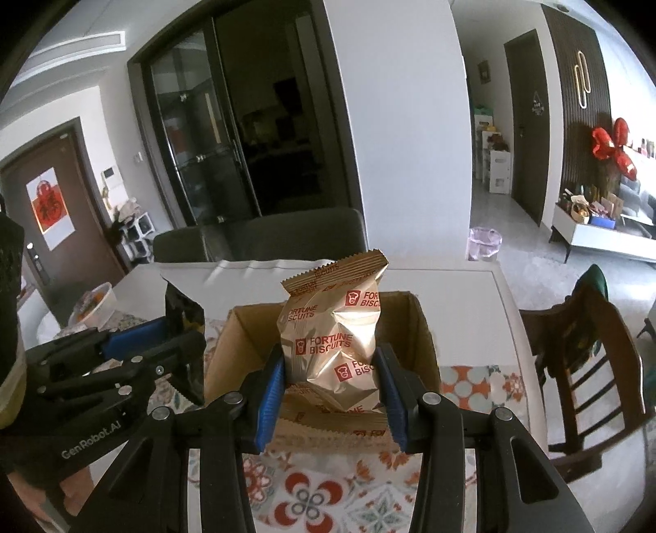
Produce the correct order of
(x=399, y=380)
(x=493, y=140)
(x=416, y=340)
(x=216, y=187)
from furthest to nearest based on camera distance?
(x=493, y=140), (x=216, y=187), (x=416, y=340), (x=399, y=380)

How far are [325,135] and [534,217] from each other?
236.3 cm

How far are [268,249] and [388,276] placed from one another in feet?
1.165

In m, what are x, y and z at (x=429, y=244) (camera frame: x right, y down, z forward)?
(0.558, -0.214, 1.363)

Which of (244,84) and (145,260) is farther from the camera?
(145,260)

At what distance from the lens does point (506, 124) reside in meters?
2.204

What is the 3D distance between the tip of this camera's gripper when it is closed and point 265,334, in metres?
0.228

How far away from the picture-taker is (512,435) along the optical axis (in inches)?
1.99

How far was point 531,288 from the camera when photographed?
1344 millimetres

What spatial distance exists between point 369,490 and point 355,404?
0.811 ft

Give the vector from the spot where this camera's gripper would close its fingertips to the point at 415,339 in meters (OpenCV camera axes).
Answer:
(0.100, 0.033, 0.161)

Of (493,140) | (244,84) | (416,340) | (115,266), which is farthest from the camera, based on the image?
(493,140)

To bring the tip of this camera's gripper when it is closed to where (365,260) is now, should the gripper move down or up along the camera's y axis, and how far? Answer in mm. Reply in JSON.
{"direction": "up", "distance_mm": 46}

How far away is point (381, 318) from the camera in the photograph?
0.306m

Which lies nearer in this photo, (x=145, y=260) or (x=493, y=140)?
(x=145, y=260)

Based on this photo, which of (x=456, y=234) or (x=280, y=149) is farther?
(x=280, y=149)

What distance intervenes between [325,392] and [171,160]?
2091 millimetres

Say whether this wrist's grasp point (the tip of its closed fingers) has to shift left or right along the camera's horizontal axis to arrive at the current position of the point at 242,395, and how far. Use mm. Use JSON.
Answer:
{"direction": "left", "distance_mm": 32}

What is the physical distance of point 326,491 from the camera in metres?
0.234

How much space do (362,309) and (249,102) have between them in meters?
1.724

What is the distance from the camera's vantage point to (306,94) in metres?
1.191

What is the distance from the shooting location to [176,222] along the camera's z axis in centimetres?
174.3

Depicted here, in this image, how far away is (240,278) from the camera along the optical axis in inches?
26.08

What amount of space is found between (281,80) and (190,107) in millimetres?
669

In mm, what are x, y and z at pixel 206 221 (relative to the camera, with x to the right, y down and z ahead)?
(-1000, -486, 1807)

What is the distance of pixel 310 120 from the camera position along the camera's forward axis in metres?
1.292

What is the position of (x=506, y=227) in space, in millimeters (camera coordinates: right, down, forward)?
(1723, -543, 2017)
